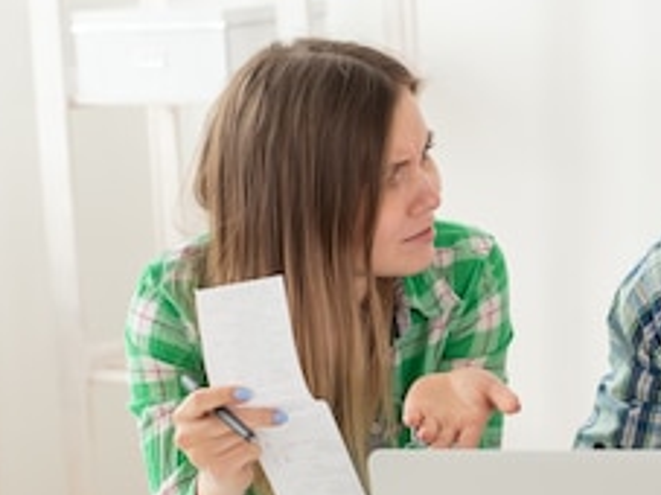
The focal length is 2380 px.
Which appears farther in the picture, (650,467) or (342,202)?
(342,202)

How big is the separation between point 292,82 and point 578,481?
2.39 ft

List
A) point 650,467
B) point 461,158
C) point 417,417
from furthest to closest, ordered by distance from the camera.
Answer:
1. point 461,158
2. point 417,417
3. point 650,467

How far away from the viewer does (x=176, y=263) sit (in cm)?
223

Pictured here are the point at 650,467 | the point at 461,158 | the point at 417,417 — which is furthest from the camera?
the point at 461,158

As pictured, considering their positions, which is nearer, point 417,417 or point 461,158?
point 417,417

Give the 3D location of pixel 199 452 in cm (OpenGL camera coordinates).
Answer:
(-11, -17, -198)

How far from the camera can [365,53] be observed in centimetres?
227

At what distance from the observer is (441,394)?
2015mm

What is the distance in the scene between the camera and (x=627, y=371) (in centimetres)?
226

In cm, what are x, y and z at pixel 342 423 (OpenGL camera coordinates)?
(1, -16, -219)

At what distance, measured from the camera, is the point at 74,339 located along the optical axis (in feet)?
12.9

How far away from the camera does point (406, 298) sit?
2281mm

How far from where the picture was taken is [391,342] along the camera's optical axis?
2.27 meters

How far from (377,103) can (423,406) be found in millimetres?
345

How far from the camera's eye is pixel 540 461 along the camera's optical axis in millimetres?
1599

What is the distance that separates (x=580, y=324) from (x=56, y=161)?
2.91 ft

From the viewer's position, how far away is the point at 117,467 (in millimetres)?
4306

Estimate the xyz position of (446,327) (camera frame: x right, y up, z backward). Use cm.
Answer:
(11, -8, -229)

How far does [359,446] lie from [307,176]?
252 millimetres

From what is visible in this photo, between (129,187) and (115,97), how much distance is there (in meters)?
0.53

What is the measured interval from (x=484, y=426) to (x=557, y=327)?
171 cm
